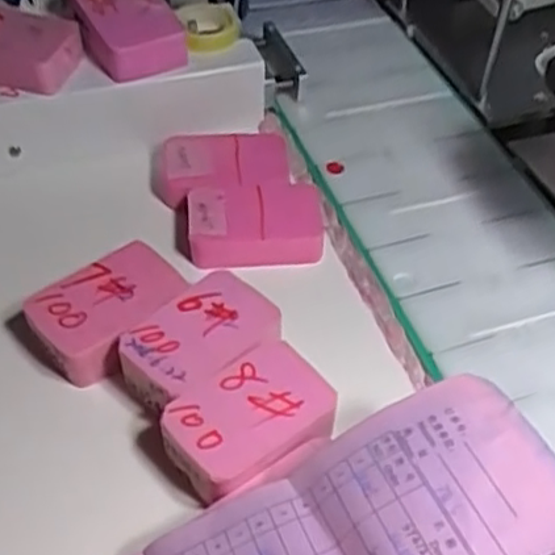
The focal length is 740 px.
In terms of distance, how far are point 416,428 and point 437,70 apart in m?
0.35

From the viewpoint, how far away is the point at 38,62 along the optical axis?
432 millimetres

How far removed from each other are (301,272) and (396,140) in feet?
0.38

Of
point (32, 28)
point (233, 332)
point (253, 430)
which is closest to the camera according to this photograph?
point (253, 430)

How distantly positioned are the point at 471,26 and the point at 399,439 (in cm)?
44.2

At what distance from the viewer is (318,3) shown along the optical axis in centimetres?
60.7

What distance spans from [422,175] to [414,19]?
0.19m

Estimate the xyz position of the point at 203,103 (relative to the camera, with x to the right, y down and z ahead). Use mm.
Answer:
(-45, -101, 481)

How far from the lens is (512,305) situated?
1.265ft

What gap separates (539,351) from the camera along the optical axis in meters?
0.36

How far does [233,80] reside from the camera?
0.48 m

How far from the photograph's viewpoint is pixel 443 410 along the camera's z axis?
10.46 inches

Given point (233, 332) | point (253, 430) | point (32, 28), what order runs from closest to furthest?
1. point (253, 430)
2. point (233, 332)
3. point (32, 28)

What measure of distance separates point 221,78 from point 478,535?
0.33m

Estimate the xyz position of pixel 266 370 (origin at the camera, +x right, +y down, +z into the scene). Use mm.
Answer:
(-5, 42, 326)

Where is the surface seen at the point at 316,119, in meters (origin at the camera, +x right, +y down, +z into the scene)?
(0.025, -0.096, 0.501)

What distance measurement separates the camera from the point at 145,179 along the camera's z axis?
467 mm

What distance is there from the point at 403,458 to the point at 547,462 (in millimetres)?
48

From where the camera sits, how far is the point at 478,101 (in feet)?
1.69

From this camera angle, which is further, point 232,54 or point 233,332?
point 232,54

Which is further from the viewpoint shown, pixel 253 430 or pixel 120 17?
pixel 120 17

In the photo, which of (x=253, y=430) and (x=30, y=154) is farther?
(x=30, y=154)

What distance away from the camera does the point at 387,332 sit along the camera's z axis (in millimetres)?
386
